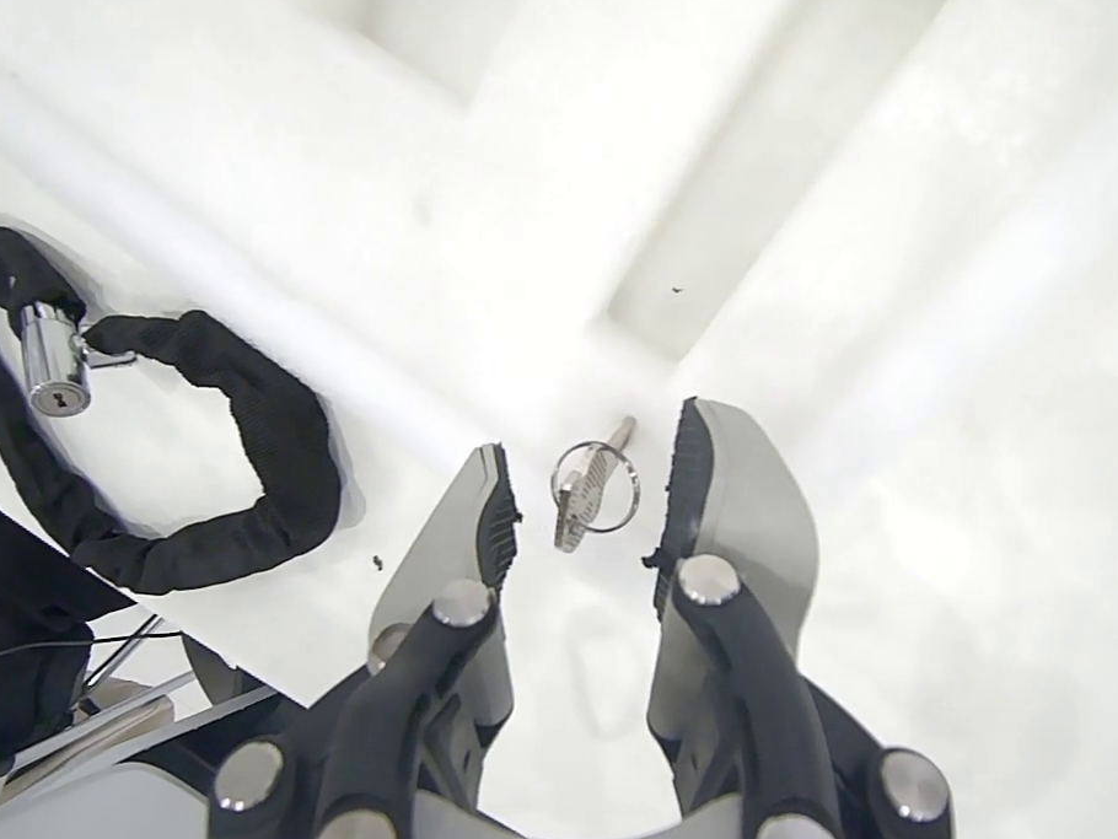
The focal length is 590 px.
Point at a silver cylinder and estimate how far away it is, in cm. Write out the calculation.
Position in the image: (50, 348)
Opposite edges: (24, 364), (82, 354)
Size in pixels = sqrt((82 - 24)**2 + (364 - 354)**2) = 59 px
Physical size ~ 1.9 cm
Distance from the camera = focal length * physical size / size in pixels = 590 * 1.9 / 59 = 19.0 cm
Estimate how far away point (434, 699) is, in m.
0.075
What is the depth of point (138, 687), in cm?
100.6
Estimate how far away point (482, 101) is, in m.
0.126
